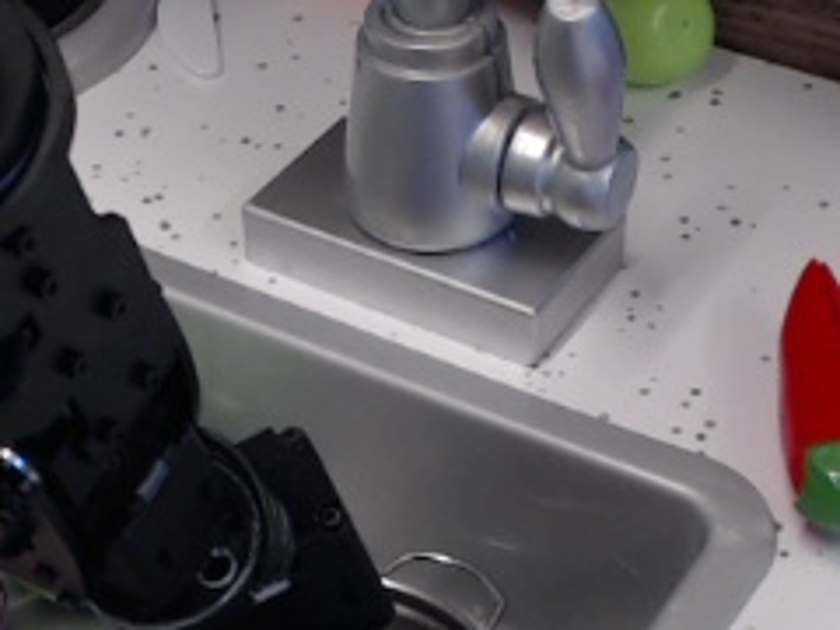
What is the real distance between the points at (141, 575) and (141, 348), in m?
0.06
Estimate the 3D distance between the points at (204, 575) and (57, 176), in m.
0.12
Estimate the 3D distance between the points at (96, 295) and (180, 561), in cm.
8.4
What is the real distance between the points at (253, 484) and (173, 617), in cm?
3.3
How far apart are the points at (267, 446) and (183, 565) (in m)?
0.03
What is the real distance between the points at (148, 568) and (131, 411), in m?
0.04
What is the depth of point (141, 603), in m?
0.42
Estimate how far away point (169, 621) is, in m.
0.42
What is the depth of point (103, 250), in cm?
33.8
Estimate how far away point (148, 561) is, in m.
0.41
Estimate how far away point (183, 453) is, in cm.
40.0
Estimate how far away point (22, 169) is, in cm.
29.8
